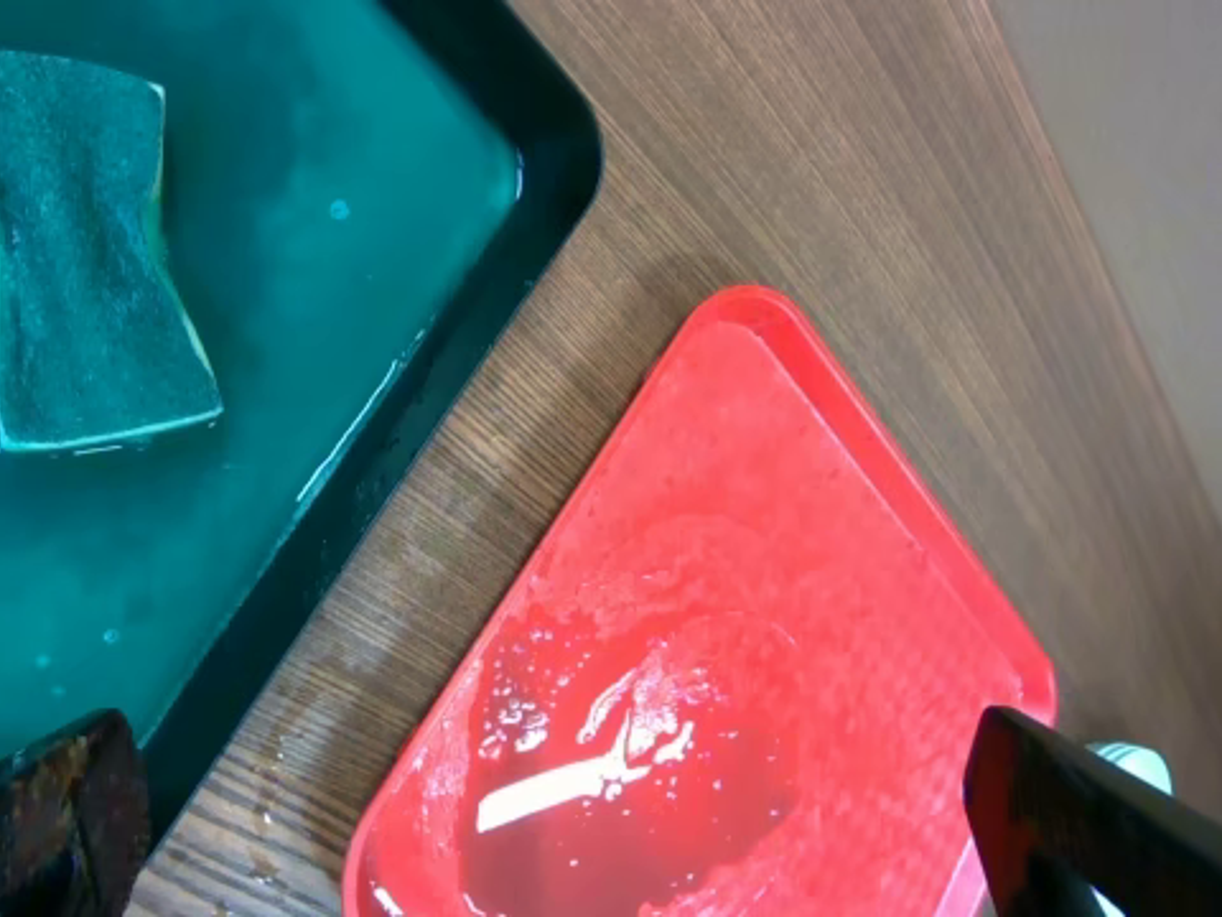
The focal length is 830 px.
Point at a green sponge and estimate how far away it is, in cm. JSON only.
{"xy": [42, 126], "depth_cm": 18.7}
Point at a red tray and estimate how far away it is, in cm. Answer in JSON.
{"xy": [688, 750], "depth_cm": 36.2}
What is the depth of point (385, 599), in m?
0.279
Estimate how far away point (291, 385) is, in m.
0.251
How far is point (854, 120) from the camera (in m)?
0.387
